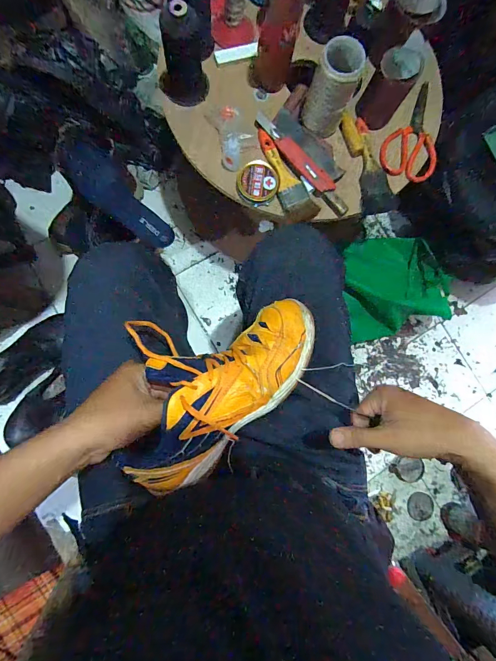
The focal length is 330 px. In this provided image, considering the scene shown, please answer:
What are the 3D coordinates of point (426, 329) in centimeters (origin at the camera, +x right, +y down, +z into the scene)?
(50.9, -0.2, 93.8)

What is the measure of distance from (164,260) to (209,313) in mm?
181

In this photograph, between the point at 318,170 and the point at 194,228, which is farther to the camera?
the point at 194,228

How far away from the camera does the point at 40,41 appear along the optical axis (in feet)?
2.533

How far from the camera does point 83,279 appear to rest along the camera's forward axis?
2.613 ft

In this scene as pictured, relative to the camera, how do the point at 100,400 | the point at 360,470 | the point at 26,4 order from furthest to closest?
the point at 26,4
the point at 360,470
the point at 100,400

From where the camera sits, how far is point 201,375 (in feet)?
1.106

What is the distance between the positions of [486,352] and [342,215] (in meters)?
0.684

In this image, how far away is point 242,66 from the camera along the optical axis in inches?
23.52

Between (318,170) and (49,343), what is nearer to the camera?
(318,170)

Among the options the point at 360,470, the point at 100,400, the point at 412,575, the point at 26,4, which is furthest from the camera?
the point at 412,575

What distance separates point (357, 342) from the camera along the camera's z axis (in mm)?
912

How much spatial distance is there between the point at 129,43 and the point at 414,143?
0.783 m

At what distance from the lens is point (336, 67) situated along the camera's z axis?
494mm

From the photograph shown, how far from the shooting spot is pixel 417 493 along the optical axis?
34.71 inches

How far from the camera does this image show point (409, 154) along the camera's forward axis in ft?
2.004

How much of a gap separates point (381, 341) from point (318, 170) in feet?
1.740

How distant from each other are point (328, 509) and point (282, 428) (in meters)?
0.108

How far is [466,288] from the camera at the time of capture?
0.940 metres

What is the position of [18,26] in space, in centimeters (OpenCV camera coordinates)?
(-52.0, -69.0, 74.7)

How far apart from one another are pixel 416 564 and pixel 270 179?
3.275 ft

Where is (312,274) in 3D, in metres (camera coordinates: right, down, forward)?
(0.121, -0.105, 0.616)

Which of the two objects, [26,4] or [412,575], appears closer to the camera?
[26,4]
